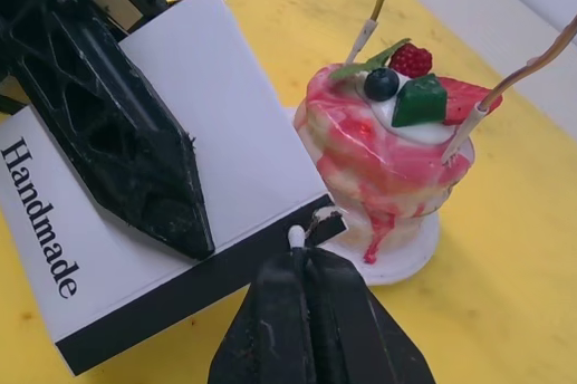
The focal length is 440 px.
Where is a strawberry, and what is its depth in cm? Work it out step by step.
Location: (411, 59)
Edge pixels: (395, 53), (430, 69)
Apparent span = √((430 − 395)² + (69 − 53)²) = 38 px
Real span ≈ 1.7 cm
Depth = focal length × real span ÷ apparent span = 440 × 1.7 ÷ 38 = 19.7 cm
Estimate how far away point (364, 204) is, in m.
0.19
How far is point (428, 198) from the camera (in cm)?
18.9
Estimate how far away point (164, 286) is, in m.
0.11
